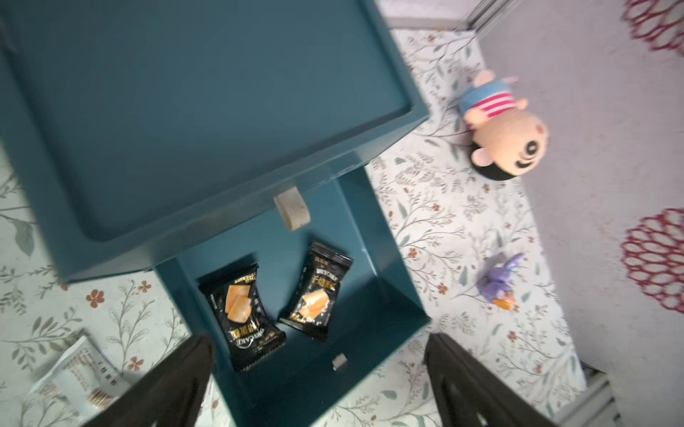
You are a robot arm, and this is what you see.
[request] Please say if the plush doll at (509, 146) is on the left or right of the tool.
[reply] Should be right.
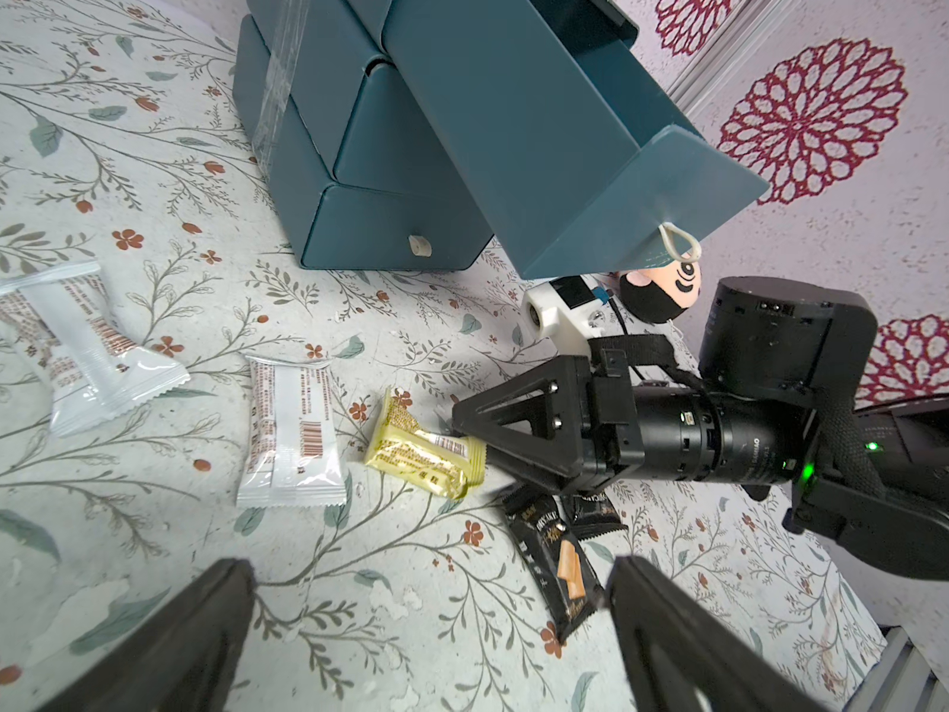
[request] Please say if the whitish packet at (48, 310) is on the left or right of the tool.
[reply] Should be left.
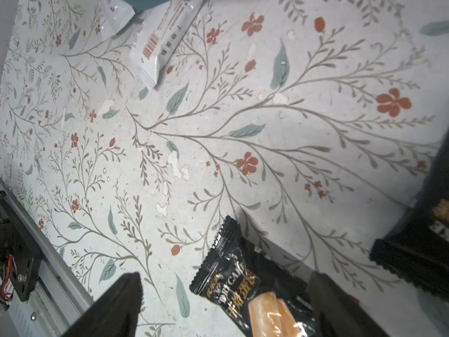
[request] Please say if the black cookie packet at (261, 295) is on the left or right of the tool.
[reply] Should be right.
